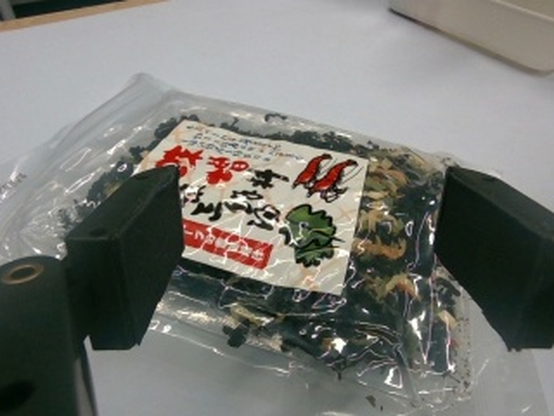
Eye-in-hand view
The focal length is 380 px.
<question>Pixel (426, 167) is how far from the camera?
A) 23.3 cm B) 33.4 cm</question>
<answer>A</answer>
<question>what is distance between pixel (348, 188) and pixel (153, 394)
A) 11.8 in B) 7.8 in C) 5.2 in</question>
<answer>C</answer>
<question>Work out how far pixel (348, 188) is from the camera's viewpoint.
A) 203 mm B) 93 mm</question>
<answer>A</answer>
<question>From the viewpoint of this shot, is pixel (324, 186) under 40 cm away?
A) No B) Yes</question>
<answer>B</answer>
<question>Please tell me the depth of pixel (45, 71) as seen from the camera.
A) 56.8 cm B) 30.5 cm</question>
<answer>B</answer>
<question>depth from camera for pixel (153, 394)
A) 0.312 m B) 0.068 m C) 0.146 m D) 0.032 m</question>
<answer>C</answer>
